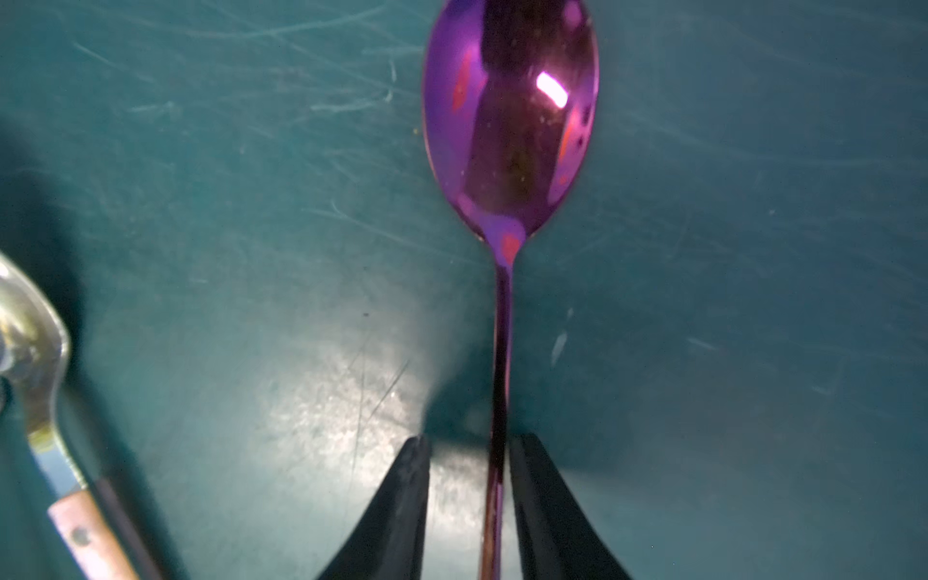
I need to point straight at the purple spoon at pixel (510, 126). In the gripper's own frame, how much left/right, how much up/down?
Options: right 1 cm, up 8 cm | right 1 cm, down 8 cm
right 1 cm, up 8 cm
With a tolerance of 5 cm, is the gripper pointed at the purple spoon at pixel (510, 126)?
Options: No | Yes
No
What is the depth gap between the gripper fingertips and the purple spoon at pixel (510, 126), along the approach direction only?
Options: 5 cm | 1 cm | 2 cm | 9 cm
2 cm
